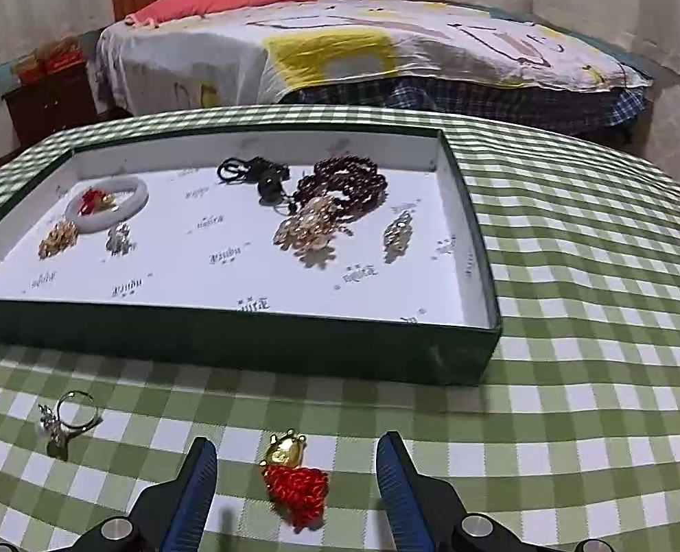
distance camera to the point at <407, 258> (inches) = 9.2
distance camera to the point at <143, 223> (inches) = 10.7
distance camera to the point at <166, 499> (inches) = 3.1
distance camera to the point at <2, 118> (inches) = 68.9
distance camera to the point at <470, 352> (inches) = 6.0
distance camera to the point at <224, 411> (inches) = 6.3
